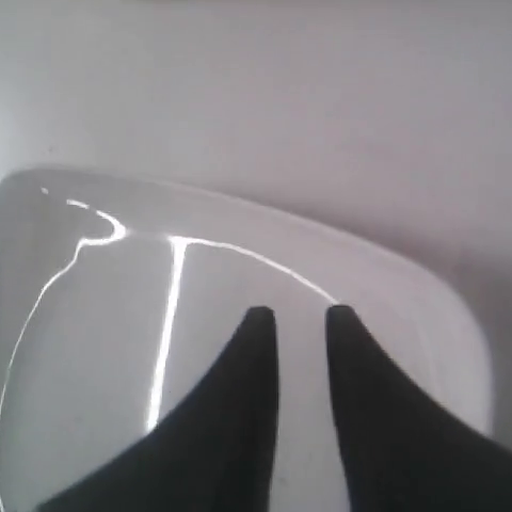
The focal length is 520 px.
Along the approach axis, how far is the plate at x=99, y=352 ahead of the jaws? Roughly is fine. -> approx. 11 centimeters
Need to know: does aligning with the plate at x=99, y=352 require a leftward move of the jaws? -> yes
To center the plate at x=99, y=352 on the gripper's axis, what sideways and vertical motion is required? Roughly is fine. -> left by 9 centimeters; down by 7 centimeters
